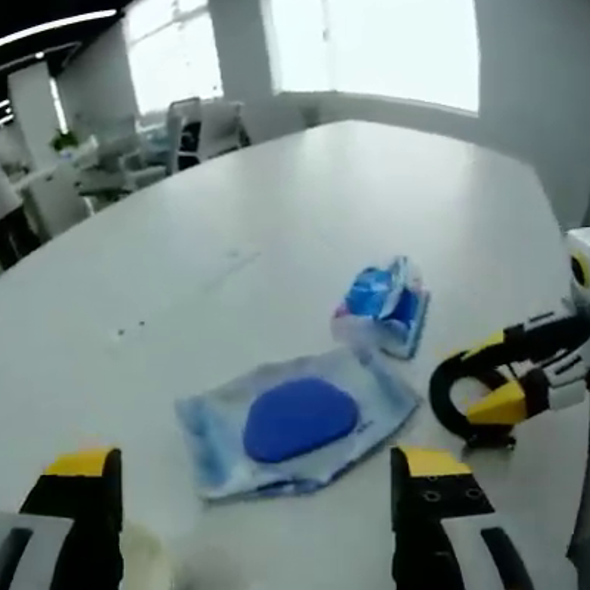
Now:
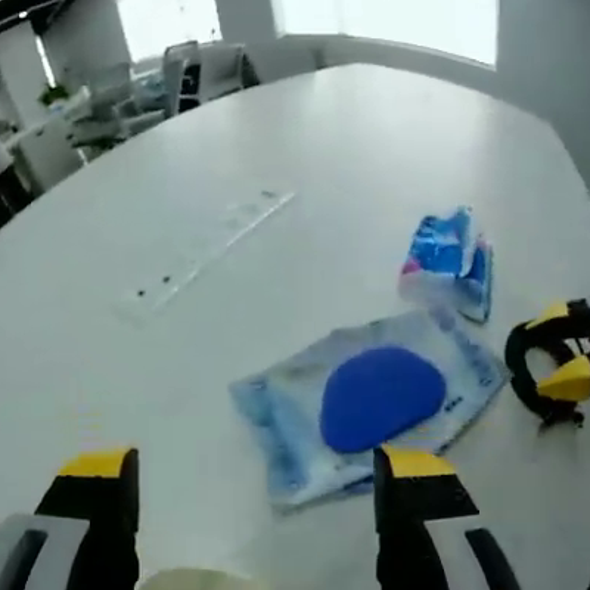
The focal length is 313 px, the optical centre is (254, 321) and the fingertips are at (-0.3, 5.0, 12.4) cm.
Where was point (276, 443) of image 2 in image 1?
[205, 450]
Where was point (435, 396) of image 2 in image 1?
[348, 419]
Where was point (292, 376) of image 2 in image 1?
[223, 399]
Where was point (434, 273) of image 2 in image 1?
[359, 317]
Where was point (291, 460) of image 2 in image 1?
[216, 464]
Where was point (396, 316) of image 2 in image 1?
[321, 353]
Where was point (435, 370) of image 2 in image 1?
[350, 398]
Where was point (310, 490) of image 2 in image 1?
[227, 488]
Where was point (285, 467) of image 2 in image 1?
[210, 469]
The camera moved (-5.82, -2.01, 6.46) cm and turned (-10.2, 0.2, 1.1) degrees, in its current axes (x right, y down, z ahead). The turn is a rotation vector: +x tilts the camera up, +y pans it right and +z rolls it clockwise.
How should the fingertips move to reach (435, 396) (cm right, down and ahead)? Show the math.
Same point in image 1: (348, 419)
Lens distortion: too large to triangulate
Depth ≈ 21.0 cm
Right of the camera ≈ 14.2 cm
Down from the camera ≈ 5.8 cm
From the fingertips = (right, down, depth) − fingertips = (14.2, 5.8, 21.0) − (-0.3, 5.0, 12.4) = (14.5, 0.8, 8.6) cm
Is that point where the fingertips would close? no
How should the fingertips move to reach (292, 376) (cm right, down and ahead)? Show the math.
Same point in image 1: (223, 399)
Lens distortion: small
Without the rotation = (223, 399) rotated by (10.2, -0.2, -1.1) degrees = (224, 342)
Shift in x = 224 − 292 = -68 px
Pixels from centre = 224 − 254 = -30 px
Depth = (focal length × move right − pixels from centre × move ahead) ÷ shift = (313 × (-5.82) − (-30) × 6.46) ÷ (-68) = (-1821.66 − (-193.8)) ÷ (-68) = -1627.86 ÷ (-68) = 23.9 cm
Right of the camera = (x − centre x) × depth ÷ focal length = (292 − 254) × 23.9 ÷ 313 = 2.9 cm
Down from the camera = (y − centre y) × depth ÷ focal length = (376 − 321) × 23.9 ÷ 313 = 4.2 cm
From the fingertips = (right, down, depth) − fingertips = (2.9, 4.2, 23.9) − (-0.3, 5.0, 12.4) = (3.2, -0.8, 11.5) cm
Is that point where the fingertips would close? no
